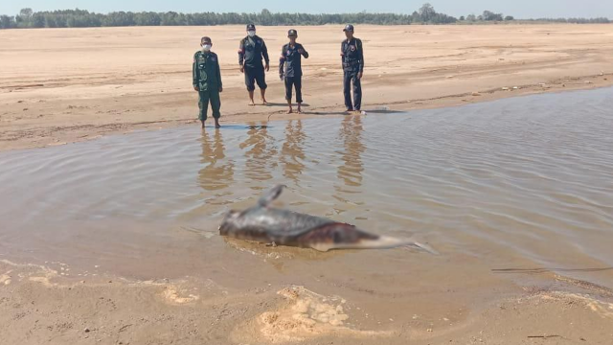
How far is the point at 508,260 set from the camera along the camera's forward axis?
406 centimetres

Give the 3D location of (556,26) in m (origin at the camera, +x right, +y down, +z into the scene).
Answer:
(27.42, -15.99, 57.84)

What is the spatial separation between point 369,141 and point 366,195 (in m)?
2.94

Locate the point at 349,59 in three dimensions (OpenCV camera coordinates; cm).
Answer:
(87, -231, 1083)

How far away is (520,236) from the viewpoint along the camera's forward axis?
451cm

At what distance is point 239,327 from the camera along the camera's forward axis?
10.5 feet

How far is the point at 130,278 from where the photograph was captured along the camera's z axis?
12.6 feet

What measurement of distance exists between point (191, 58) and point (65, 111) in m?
11.1

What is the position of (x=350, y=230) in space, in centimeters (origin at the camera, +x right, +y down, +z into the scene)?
(24, 32, 289)

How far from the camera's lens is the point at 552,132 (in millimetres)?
8930

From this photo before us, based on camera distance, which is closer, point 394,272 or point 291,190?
point 394,272

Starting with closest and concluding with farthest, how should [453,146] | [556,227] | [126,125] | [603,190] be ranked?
[556,227], [603,190], [453,146], [126,125]

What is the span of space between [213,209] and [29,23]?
2367 inches

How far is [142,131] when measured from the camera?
9.41 meters

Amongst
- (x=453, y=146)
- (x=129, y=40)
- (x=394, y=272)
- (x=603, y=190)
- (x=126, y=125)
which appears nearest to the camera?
(x=394, y=272)

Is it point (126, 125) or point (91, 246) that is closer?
point (91, 246)

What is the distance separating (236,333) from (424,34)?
40.4 metres

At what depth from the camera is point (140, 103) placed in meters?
11.8

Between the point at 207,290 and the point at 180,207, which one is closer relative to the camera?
the point at 207,290

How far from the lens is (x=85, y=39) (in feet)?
110

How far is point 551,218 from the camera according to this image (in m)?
4.88

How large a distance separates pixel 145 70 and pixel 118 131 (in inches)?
343

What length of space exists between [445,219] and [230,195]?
2.29 meters
